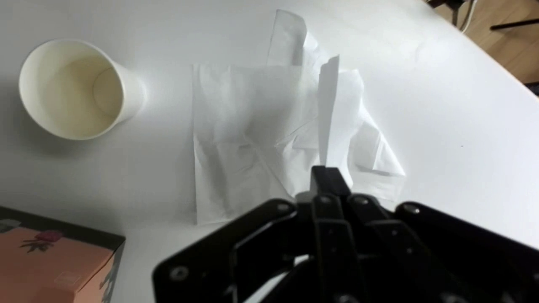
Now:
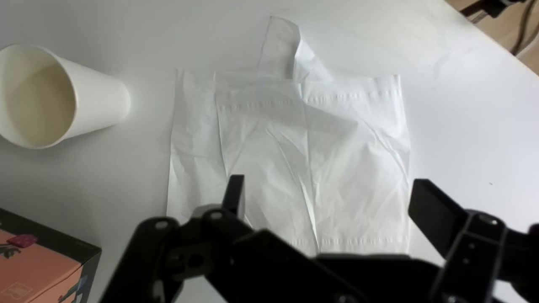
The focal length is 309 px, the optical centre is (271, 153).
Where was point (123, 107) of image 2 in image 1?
[141, 100]
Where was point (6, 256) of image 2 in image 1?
[42, 250]
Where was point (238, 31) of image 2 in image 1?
[248, 25]
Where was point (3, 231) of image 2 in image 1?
[27, 229]
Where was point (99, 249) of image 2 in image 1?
[123, 238]
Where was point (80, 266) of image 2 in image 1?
[113, 253]
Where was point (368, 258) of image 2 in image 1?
on the gripper
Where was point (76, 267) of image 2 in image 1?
[110, 254]
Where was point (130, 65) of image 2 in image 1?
[146, 59]
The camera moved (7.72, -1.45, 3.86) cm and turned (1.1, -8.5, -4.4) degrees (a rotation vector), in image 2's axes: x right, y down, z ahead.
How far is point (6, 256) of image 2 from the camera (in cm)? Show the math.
In image 1: (42, 250)
Lens distortion: small
Without the rotation = (42, 250) rotated by (-1.1, 8.5, 4.4) degrees = (99, 233)
Parallax in x = 99 − 6 = 93 px
Pixels from centre = 99 − 271 = -172 px
Depth = (focal length × move right − pixels from centre × move ahead) / parallax = (309 × 7.72 − (-172) × 3.86) / 93 = (2385.48 − (-663.92)) / 93 = 3049.4 / 93 = 32.8 cm
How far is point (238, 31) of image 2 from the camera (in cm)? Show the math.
In image 1: (248, 25)
Lens distortion: small
Without the rotation = (248, 25) rotated by (-1.1, 8.5, 4.4) degrees = (304, 32)
Parallax in x = 304 − 238 = 66 px
Pixels from centre = 304 − 271 = 33 px
Depth = (focal length × move right − pixels from centre × move ahead) / parallax = (309 × 7.72 − 33 × 3.86) / 66 = (2385.48 − 127.38) / 66 = 2258.1 / 66 = 34.2 cm
